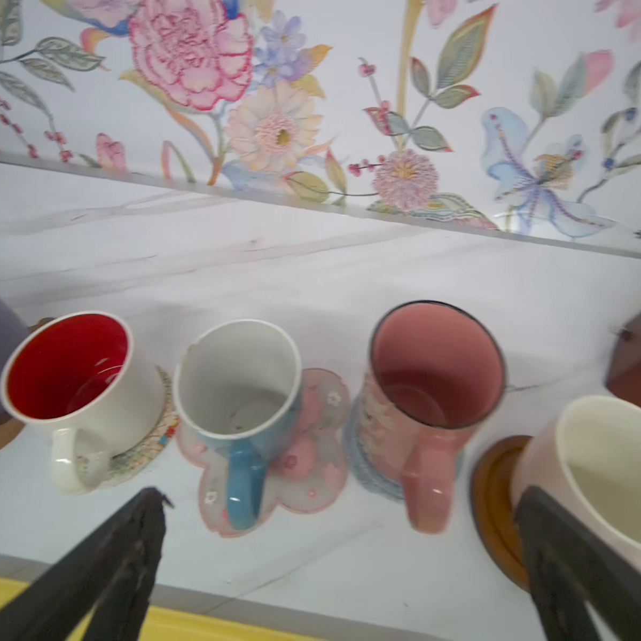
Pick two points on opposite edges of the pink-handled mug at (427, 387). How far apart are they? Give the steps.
Actual size: about 13.3 cm
Endpoints: (388, 478), (461, 310)
Size in the image = sqrt((461 - 388)^2 + (478 - 310)^2) = 183 px
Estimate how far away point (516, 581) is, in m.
0.26
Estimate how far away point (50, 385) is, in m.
0.29
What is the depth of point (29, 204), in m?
0.49
